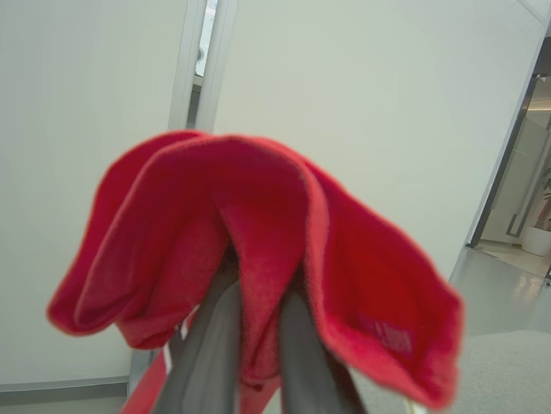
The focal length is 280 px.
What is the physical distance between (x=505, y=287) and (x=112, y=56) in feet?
9.254

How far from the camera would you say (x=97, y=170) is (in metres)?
0.462

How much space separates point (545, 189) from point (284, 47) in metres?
4.375

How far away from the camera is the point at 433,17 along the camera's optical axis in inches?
25.01

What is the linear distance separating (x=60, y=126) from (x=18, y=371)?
0.486 m

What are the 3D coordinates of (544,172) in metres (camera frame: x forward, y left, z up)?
(3.435, -3.158, 0.401)

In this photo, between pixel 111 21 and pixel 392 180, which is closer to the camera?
pixel 111 21

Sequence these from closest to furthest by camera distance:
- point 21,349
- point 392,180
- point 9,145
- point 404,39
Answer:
1. point 9,145
2. point 21,349
3. point 404,39
4. point 392,180

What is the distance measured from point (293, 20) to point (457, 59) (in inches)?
17.44

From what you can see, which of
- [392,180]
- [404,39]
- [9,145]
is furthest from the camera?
[392,180]

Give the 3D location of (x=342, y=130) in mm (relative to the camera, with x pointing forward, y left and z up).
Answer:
(628, -146, 167)

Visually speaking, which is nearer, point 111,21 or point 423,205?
point 111,21

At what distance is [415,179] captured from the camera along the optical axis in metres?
0.759

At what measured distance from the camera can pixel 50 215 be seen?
448mm

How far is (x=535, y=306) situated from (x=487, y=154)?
70.35 inches

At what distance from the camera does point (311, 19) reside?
0.527 m

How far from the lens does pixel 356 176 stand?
682mm

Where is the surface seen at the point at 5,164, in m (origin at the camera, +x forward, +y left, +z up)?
(0.400, 0.430, 0.068)

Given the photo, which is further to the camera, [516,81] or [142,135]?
[516,81]

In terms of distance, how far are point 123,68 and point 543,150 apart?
14.595 ft

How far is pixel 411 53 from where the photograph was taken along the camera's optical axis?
2.092ft

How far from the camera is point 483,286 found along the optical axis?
2.136m

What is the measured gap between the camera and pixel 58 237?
461 mm
